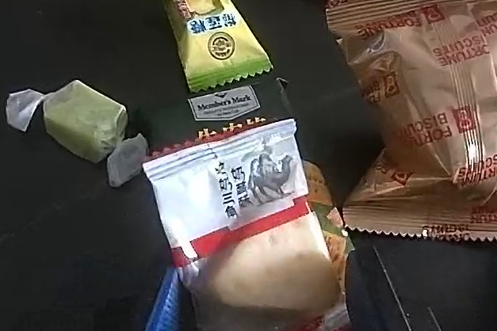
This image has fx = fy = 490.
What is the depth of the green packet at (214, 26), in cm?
17.5
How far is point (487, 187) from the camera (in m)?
0.13
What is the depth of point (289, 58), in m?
0.17
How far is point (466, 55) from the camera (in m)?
0.13
